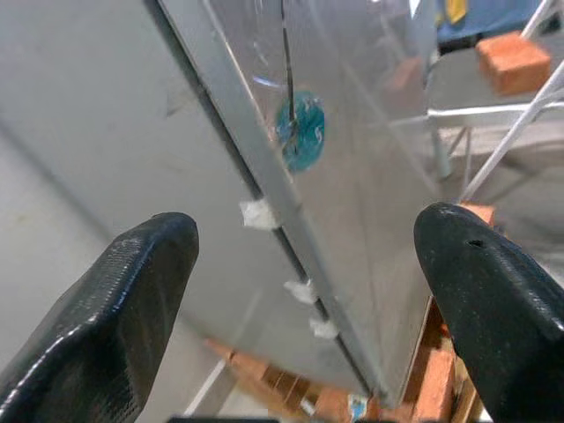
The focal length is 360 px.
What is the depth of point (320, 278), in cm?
39.6
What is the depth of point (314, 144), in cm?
34.9
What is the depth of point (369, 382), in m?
0.56
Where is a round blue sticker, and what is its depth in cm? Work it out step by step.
Pixel: (300, 132)
Edge pixels: (300, 91), (300, 171)
Apparent size = 171 - 91 = 80 px
Real size ≈ 7.3 cm
Depth = focal length × real size / apparent size = 360 × 7.3 / 80 = 32.9 cm
